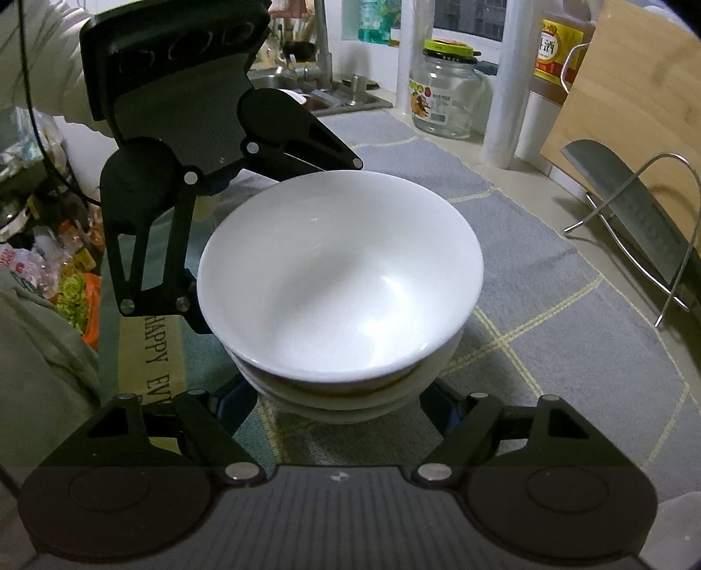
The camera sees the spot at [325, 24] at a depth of 0.515m.
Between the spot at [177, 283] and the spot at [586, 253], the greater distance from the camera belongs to the spot at [586, 253].
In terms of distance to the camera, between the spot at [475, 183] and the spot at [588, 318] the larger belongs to the spot at [475, 183].
